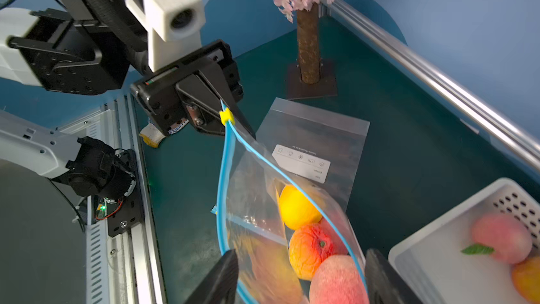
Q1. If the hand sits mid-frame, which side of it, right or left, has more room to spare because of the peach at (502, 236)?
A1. left

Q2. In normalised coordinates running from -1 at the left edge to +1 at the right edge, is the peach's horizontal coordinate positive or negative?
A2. positive

